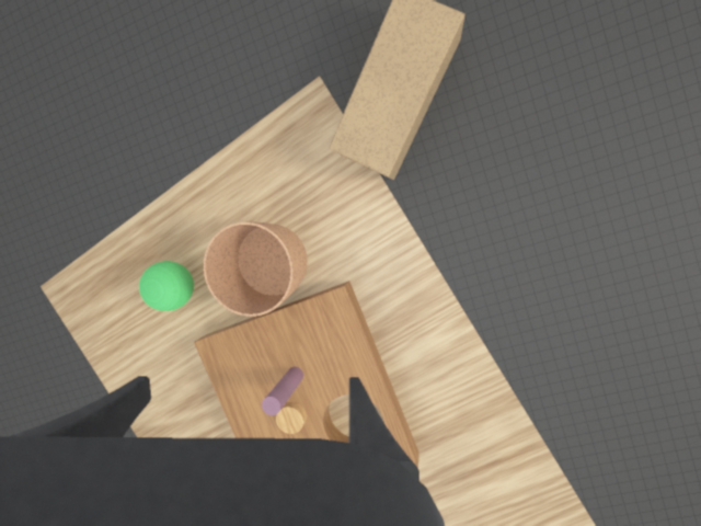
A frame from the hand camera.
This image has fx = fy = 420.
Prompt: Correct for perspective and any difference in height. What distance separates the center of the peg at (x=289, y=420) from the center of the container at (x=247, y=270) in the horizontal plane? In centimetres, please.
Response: 12.0

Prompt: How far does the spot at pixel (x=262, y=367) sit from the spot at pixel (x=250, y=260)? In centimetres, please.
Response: 8.5

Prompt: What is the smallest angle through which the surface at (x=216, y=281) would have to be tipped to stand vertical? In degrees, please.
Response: 3

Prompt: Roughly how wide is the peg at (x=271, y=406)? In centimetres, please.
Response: 1.3

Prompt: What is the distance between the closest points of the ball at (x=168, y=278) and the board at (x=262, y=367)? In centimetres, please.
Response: 2.9

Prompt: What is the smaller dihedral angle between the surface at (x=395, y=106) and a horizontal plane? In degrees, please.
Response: 0

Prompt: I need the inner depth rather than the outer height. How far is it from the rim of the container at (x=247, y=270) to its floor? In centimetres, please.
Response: 4.4

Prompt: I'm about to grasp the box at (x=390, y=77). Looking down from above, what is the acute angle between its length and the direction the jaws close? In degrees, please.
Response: 65

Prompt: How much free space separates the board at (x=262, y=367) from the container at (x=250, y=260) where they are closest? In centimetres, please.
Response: 0.6

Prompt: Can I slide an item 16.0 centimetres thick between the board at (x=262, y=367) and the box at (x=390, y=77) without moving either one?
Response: Nope.

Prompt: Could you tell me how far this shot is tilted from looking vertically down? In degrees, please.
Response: 14

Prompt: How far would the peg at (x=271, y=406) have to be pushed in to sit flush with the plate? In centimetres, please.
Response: 5.1

